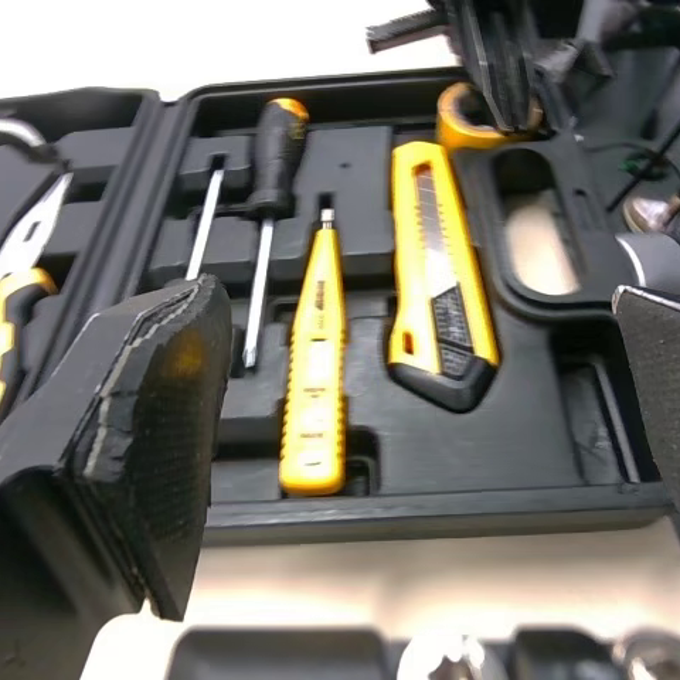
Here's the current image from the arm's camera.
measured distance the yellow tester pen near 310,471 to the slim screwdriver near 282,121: 17 cm
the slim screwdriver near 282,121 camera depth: 26 cm
